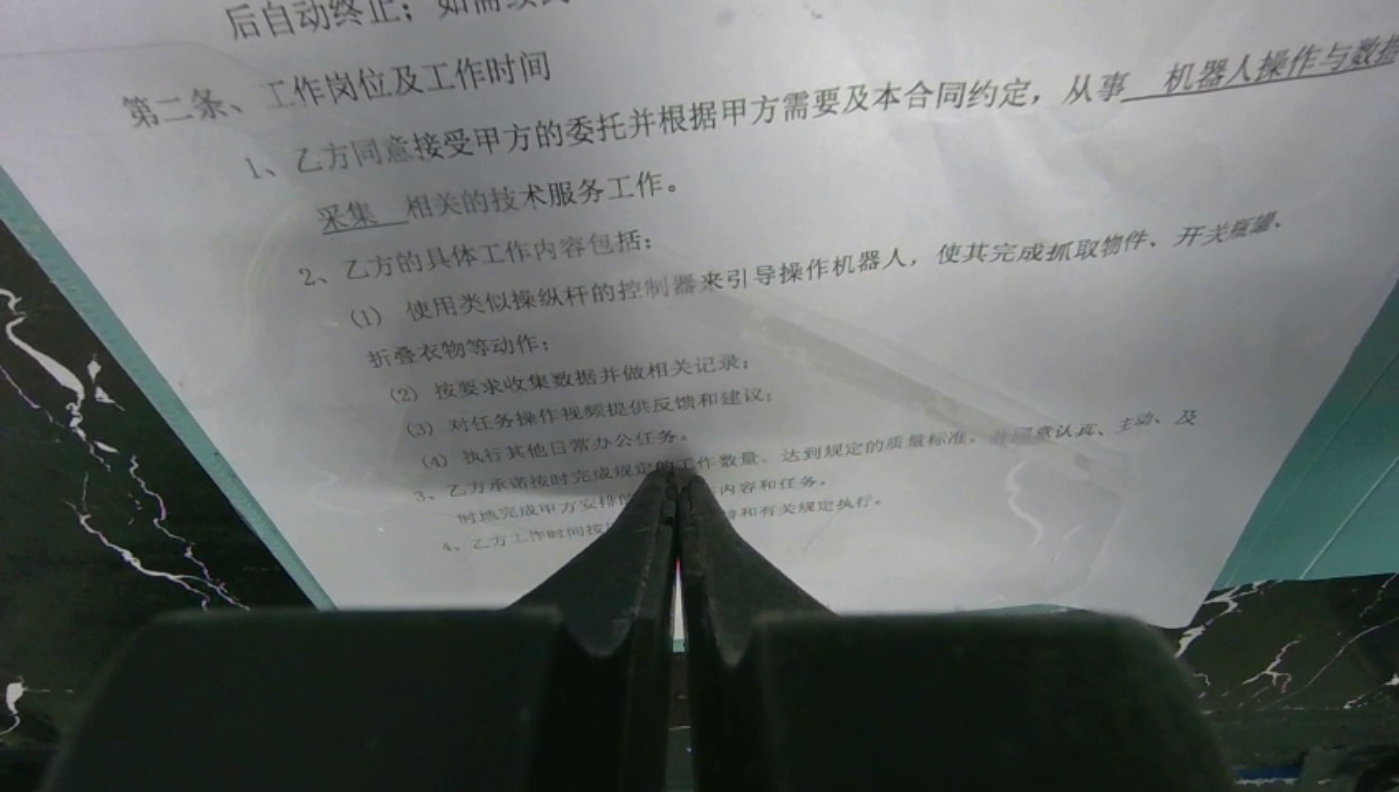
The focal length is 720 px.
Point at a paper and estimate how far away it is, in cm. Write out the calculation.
Location: (924, 264)
Edge pixels: (88, 311), (1376, 311)
Size in the image = 1376 - 88 = 1288 px
True size ≈ 22.1 cm
Distance = focal length × true size / size in the image = 720 × 22.1 / 1288 = 12.4 cm
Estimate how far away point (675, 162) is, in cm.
10.1
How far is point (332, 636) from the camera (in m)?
0.03
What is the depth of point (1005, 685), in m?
0.03
